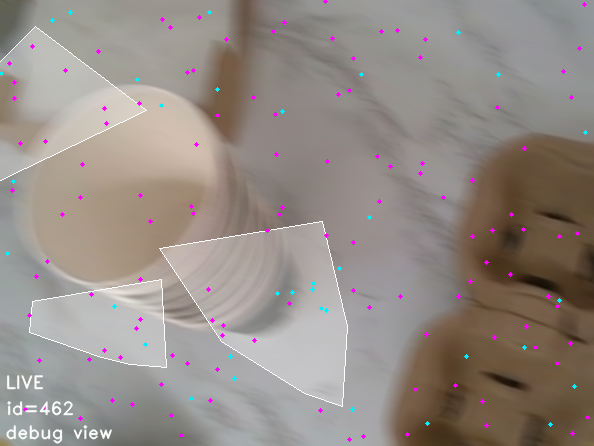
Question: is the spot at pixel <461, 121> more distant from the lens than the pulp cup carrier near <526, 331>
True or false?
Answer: True.

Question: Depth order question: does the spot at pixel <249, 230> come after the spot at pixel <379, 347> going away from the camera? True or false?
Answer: False.

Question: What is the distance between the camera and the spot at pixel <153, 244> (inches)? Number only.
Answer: 12.8

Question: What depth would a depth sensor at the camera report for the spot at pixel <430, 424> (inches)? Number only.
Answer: 12.8

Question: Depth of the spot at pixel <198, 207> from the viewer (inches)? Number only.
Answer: 13.1

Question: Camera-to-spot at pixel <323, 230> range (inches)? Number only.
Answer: 17.1

